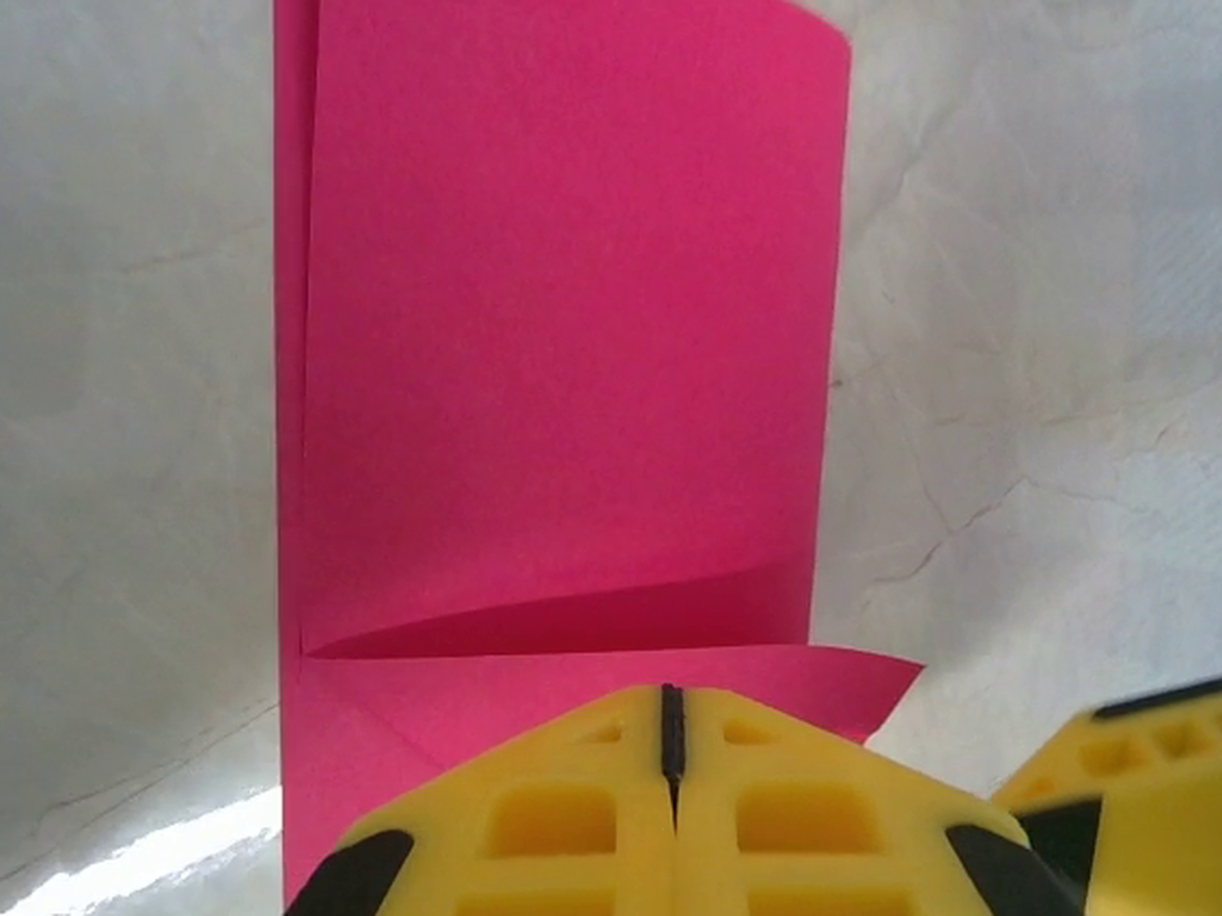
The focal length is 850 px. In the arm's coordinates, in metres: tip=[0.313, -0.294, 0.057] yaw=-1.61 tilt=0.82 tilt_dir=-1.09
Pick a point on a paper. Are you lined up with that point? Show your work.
Paper: at (563, 139)
Where the gripper would land if lowered vertically: (495, 649)
Error right in the picture ≈ 0.011 m
Error up in the picture ≈ 0.072 m
Picture right, in the arm's axes = (cos(yaw), sin(yaw)) = (cos(-1.61), sin(-1.61)) = (-0.039, -0.999)
Picture up, in the arm's axes = (-sin(yaw), cos(yaw)) = (0.999, -0.039)
Move = error right × picture right + error up × picture up = 0.011 × (-0.039, -0.999) + 0.072 × (0.999, -0.039) = (0.071, -0.014) m
New position = tip + move = (0.313, -0.294) + (0.071, -0.014) = (0.384, -0.308) m
Length of the move = √(0.071² + (-0.014)²) = 0.072 m
Lined up (within 0.02 m)? 0.072 ≥ 0.02, so no
